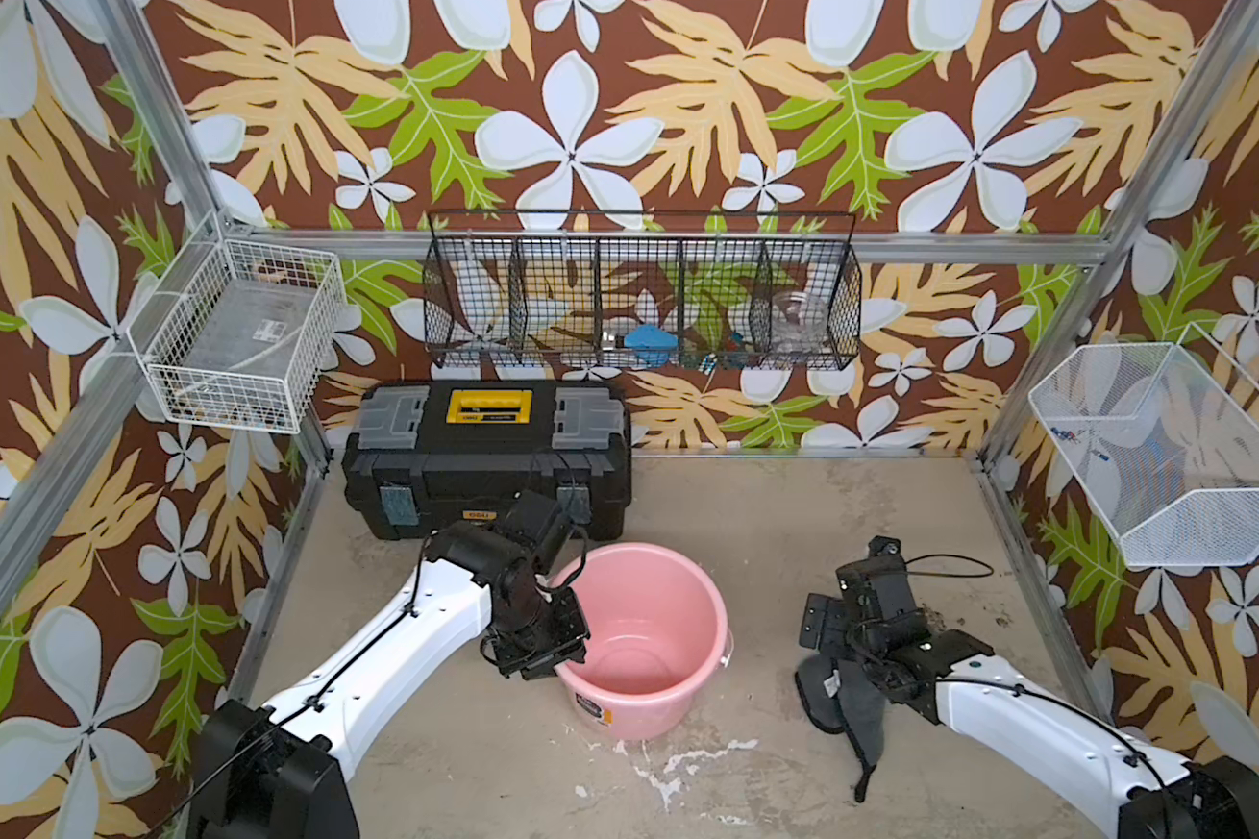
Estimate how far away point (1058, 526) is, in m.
1.097
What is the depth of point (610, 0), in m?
0.745
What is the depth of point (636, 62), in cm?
79.6
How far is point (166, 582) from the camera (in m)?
0.853
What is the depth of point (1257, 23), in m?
0.744
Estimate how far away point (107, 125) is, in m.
0.754
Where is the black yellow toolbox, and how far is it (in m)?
(431, 460), 0.983 m
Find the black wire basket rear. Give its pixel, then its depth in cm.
(601, 285), 99.0 cm
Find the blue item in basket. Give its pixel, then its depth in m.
(653, 344), 0.962 m
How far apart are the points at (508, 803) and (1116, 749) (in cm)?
64.2
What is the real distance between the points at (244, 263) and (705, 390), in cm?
69.7
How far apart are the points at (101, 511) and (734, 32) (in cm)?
85.2
